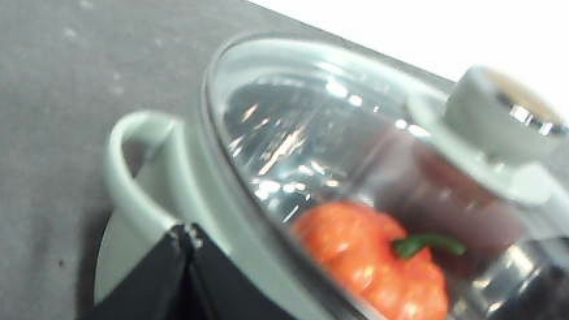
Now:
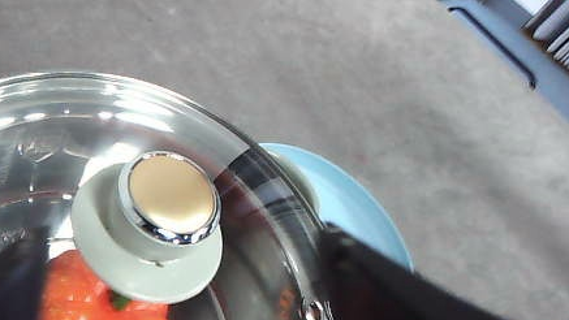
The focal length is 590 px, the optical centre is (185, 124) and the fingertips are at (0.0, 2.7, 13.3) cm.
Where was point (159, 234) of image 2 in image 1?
[512, 112]
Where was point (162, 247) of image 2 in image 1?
[511, 126]
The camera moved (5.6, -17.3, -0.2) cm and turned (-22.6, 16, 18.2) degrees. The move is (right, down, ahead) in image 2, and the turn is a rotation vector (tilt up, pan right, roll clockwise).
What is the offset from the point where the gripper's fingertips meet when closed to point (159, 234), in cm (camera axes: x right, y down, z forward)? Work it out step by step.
In image 1: (512, 112)
Lens distortion: small
Corrected for the turn = (512, 112) rotated by (22.6, -16, -18.2) degrees = (290, -200)
Disparity in y = -200 − 234 = -434 px
Pixels from centre = -200 − 124 = -324 px
Depth = (focal length × move down − pixels from centre × move ahead) / disparity = (590 × (-17.3) − (-324) × (-0.2)) / (-434) = (-10207 − 64.8) / (-434) = -10271.8 / (-434) = 23.7 cm
Right of the camera = (x − centre x) × depth / focal length = (159 − 185) × 23.7 / 590 = -1.0 cm
Down from the camera = (y − centre y) × depth / focal length = (234 − 124) × 23.7 / 590 = 4.4 cm
Offset = (right, down, depth) − fingertips = (-1.0, 4.4, 23.7) − (0.0, 2.7, 13.3) = (-1.0, 1.7, 10.4) cm
Would the fingertips close on that exact spot? no
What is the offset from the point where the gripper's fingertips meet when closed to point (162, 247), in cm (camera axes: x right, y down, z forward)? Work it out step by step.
In image 1: (511, 126)
Lens distortion: small
Corrected for the turn = (511, 126) rotated by (22.6, -16, -18.2) degrees = (291, -184)
Disparity in y = -184 − 247 = -431 px
Pixels from centre = -184 − 124 = -308 px
Depth = (focal length × move down − pixels from centre × move ahead) / disparity = (590 × (-17.3) − (-308) × (-0.2)) / (-431) = (-10207 − 61.6) / (-431) = -10268.6 / (-431) = 23.8 cm
Right of the camera = (x − centre x) × depth / focal length = (162 − 185) × 23.8 / 590 = -0.9 cm
Down from the camera = (y − centre y) × depth / focal length = (247 − 124) × 23.8 / 590 = 5.0 cm
Offset = (right, down, depth) − fingertips = (-0.9, 5.0, 23.8) − (0.0, 2.7, 13.3) = (-0.9, 2.3, 10.5) cm
Would the fingertips close on that exact spot? no
